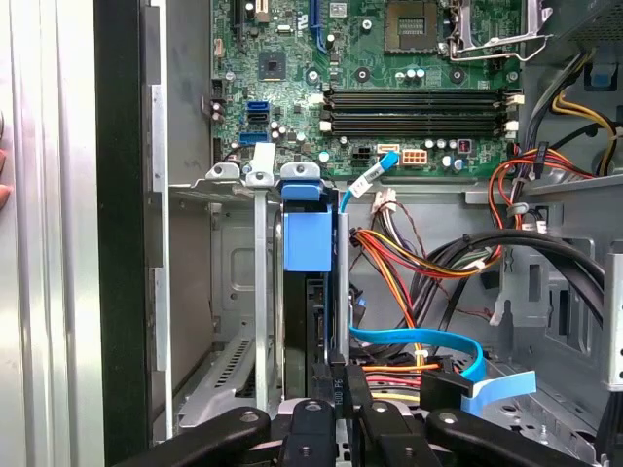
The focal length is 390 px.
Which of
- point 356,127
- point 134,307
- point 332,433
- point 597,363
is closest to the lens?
point 332,433

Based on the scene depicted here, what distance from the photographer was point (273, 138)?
0.304 meters

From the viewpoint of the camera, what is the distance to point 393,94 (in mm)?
298

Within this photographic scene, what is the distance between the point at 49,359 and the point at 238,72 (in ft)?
0.977

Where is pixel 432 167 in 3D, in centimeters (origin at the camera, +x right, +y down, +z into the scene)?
(9.6, -5.6, 30.6)

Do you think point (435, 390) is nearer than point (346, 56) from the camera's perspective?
Yes

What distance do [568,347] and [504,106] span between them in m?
0.177

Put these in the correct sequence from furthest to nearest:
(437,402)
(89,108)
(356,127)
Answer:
(89,108) → (356,127) → (437,402)

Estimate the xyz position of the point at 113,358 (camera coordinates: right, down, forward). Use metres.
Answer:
(-0.081, 0.049, 0.157)

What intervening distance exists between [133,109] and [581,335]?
339mm

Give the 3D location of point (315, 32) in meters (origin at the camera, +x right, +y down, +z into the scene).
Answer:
(0.003, -0.161, 0.299)

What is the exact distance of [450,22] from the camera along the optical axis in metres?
0.299

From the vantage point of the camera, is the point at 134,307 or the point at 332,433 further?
the point at 134,307

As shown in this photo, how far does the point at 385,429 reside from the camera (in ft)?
0.324

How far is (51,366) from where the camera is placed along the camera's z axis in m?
0.338

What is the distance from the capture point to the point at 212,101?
299 millimetres

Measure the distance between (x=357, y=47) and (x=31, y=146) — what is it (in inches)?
11.34

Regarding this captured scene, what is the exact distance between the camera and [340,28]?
301 millimetres

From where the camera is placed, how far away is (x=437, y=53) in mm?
301

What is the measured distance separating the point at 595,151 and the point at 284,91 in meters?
0.258

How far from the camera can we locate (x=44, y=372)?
1.109 feet

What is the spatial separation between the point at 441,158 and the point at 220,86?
0.182 metres

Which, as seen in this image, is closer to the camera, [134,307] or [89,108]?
[134,307]
